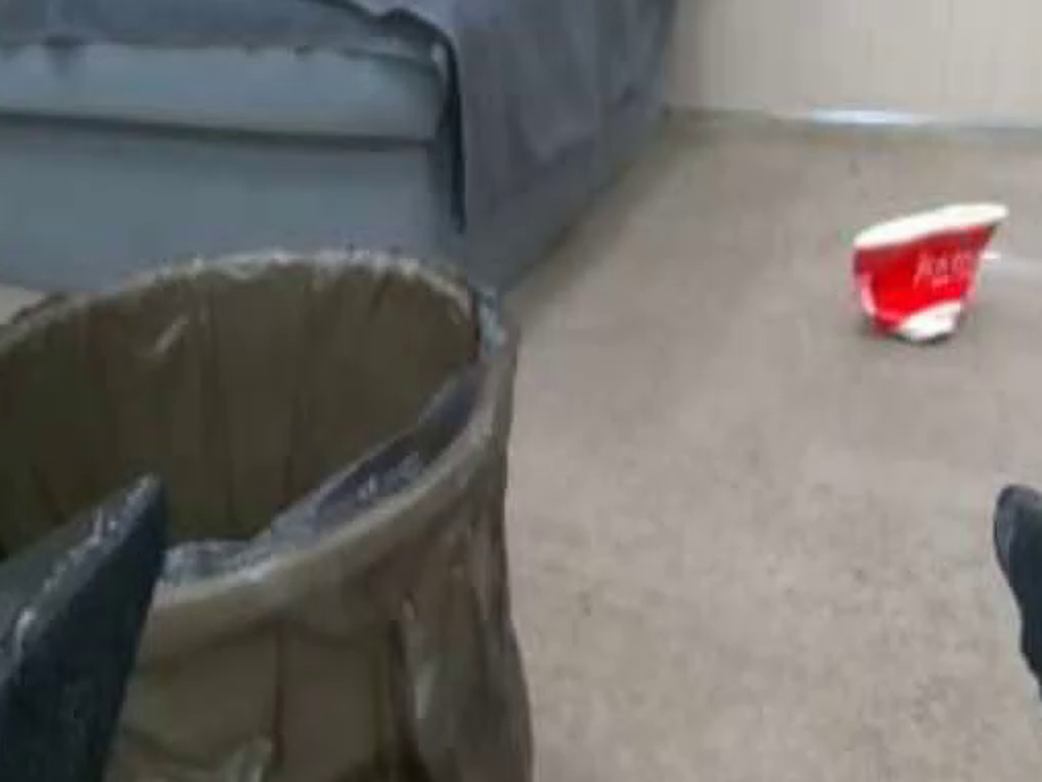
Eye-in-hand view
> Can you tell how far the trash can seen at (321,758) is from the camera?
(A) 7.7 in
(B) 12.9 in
(B) 12.9 in
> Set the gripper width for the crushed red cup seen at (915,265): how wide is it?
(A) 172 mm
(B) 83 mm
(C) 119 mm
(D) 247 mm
(C) 119 mm
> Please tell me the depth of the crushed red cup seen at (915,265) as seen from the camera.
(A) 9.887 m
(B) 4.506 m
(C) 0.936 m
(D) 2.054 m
(C) 0.936 m
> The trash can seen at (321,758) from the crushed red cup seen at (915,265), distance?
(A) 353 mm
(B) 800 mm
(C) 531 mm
(B) 800 mm
